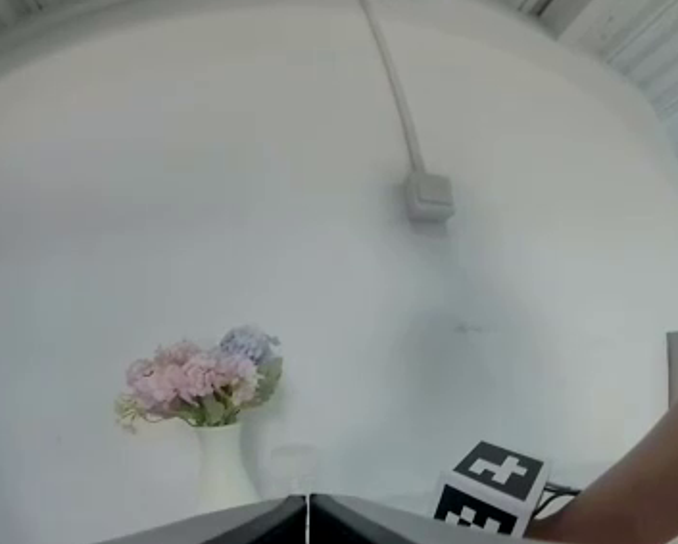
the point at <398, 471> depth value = 18 in
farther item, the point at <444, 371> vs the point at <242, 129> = the point at <242, 129>
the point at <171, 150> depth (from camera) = 22 in
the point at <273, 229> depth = 21 in
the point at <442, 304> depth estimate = 22 in
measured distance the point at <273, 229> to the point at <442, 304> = 14 in
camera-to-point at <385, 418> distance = 19 in
